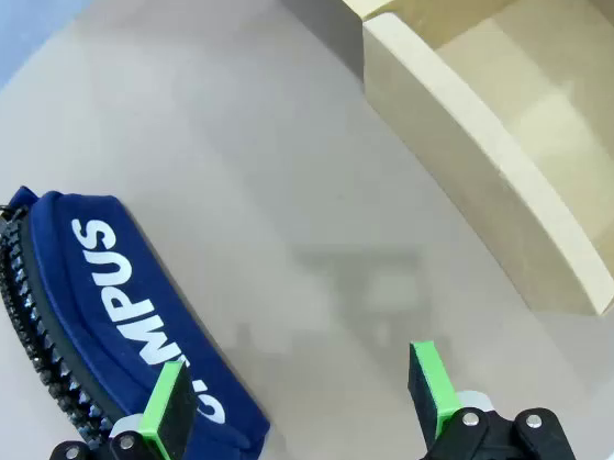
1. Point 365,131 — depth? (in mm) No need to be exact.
Approximately 263 mm
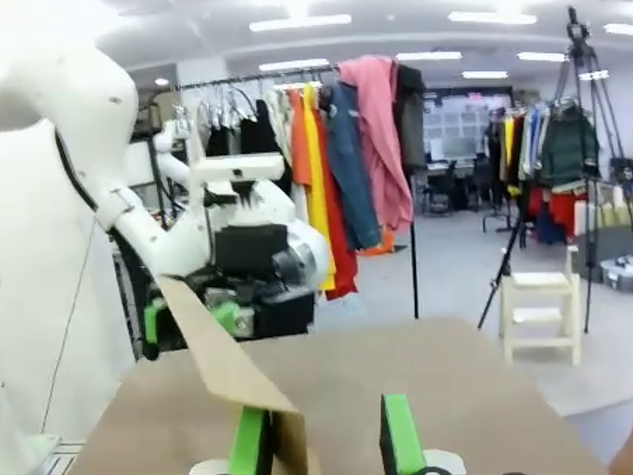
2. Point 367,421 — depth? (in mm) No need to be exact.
Approximately 581 mm
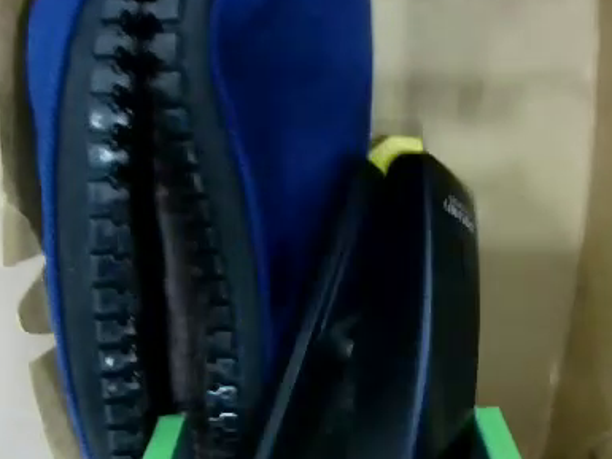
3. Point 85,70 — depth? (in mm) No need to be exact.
Approximately 113 mm
